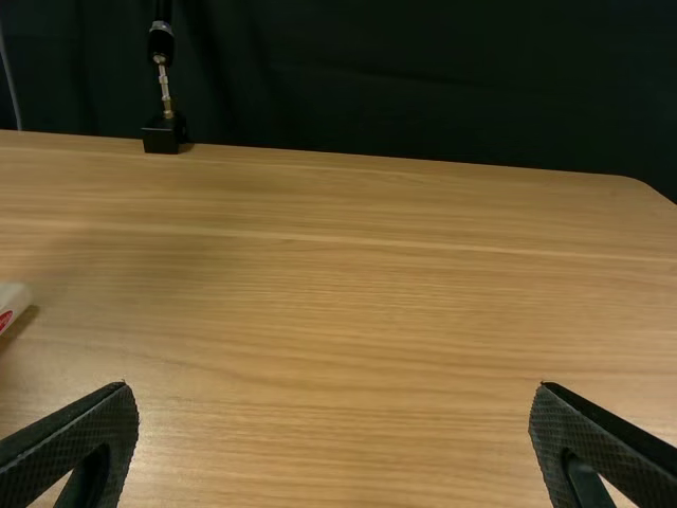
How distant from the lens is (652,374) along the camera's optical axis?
30.4 centimetres

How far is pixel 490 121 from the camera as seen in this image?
658mm

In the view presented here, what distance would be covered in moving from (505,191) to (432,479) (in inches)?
16.58

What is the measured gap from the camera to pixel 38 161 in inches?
20.27

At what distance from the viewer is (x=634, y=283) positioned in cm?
39.7

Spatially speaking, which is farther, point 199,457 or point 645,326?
point 645,326

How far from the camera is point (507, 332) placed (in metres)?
0.328

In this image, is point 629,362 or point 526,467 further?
point 629,362

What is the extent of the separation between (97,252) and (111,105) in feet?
1.361

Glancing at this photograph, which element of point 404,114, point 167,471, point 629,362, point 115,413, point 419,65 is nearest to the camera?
point 115,413

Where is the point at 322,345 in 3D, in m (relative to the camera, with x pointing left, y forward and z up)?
(0.007, 0.303, -0.066)

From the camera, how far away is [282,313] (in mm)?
327

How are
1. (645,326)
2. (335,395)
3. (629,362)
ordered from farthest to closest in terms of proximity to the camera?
1. (645,326)
2. (629,362)
3. (335,395)

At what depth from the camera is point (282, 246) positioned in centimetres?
40.3

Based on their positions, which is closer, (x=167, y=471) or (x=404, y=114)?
(x=167, y=471)

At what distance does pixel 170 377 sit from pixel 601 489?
250mm

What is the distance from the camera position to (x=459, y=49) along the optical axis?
23.93 inches

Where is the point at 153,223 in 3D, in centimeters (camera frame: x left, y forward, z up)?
(18.2, 41.8, 3.3)

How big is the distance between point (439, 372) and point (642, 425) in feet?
0.438

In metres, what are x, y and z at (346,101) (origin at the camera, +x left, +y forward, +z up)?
(-0.024, 0.662, 0.250)

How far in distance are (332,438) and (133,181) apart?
397 mm

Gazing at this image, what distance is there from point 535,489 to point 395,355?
11.6 cm

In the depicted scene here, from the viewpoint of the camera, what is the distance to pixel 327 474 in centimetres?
22.6
